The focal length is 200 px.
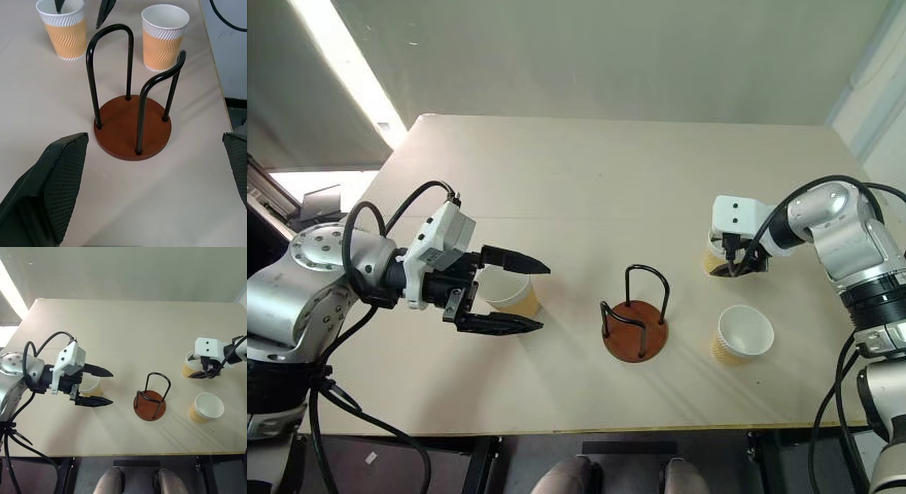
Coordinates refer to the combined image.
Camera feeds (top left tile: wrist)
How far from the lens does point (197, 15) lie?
1.471ft

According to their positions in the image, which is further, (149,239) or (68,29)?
(68,29)

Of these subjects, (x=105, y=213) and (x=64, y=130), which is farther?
(x=64, y=130)

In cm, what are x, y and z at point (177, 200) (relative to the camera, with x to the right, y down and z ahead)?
(6.1, 8.8, 22.6)

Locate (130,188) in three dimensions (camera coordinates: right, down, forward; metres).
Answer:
(0.008, 0.077, 0.234)

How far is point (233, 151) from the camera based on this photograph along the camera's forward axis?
0.092m

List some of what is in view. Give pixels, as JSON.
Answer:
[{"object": "cup holder", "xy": [132, 126]}]

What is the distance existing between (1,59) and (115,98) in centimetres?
23.2

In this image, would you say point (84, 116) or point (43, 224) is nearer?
point (43, 224)

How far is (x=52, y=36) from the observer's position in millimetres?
332

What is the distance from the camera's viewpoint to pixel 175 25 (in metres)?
0.318

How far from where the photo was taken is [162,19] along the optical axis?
32.3cm

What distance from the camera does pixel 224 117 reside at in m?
0.292

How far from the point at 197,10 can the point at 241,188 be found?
49.5cm

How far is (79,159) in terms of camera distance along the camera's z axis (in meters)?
0.091

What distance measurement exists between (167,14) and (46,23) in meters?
0.190

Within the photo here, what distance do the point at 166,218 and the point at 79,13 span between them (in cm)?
31.0

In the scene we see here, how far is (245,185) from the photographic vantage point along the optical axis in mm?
81
